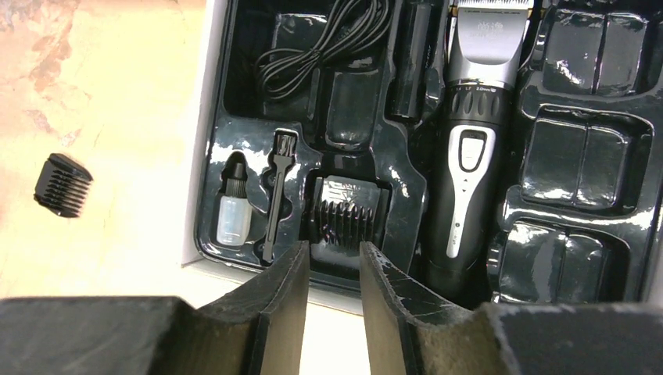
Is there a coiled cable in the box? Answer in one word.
Yes

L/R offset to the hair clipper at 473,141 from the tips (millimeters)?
75 right

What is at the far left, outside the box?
a black comb attachment

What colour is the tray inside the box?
black

